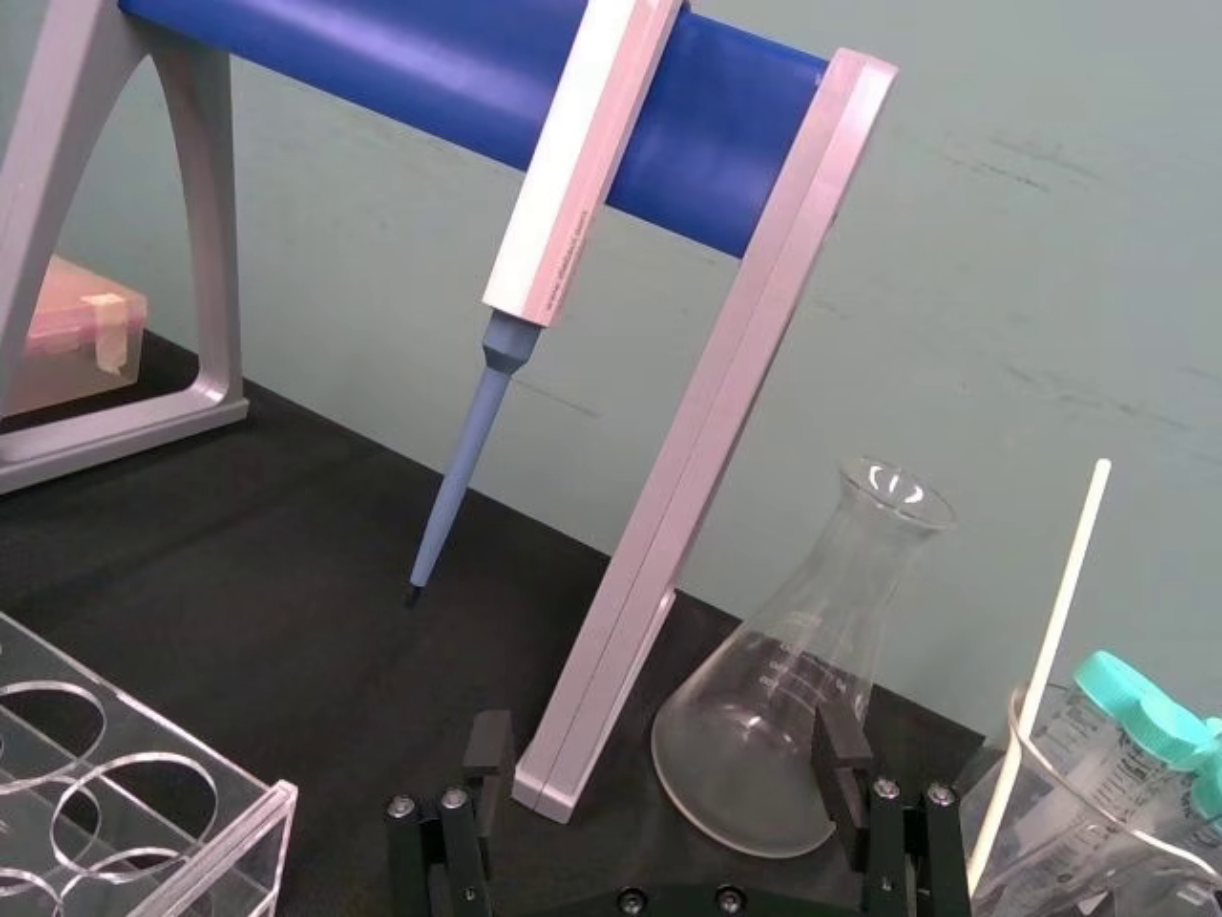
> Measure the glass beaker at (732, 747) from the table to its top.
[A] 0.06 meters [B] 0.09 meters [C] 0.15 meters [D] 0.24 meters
C
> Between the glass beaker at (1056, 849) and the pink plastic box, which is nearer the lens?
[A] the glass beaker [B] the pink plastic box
A
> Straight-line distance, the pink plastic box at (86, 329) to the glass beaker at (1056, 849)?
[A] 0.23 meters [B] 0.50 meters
B
